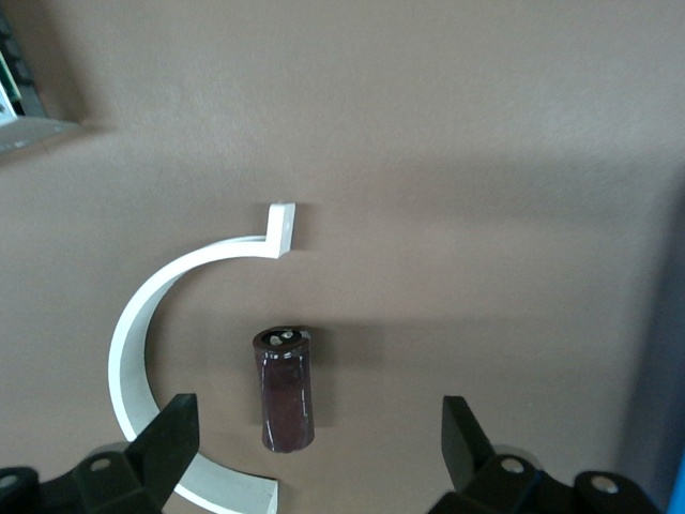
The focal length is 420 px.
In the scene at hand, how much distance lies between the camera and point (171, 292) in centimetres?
23.1

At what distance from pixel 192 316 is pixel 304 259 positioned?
0.073m

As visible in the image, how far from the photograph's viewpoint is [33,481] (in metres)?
0.099

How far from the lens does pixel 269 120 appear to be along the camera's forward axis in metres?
0.205

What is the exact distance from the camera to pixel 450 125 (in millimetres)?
201

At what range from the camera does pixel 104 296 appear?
23.4 centimetres

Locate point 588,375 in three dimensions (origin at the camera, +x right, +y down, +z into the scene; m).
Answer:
(0.135, 0.063, 0.229)

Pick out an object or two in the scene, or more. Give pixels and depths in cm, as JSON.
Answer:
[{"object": "electrolytic capacitor", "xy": [285, 391], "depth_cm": 21.2}]

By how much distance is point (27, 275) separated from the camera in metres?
0.234

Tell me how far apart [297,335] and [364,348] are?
0.040 metres

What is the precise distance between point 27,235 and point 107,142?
0.073m

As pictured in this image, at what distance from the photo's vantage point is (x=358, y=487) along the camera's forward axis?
0.840ft

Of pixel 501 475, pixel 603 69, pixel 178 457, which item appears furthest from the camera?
pixel 603 69

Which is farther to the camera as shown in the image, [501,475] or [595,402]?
[595,402]

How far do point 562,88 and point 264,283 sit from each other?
177 mm

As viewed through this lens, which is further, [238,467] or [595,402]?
[238,467]

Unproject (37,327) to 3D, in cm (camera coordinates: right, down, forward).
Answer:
(-18.1, 3.9, 24.2)

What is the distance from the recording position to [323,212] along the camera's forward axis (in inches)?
8.46
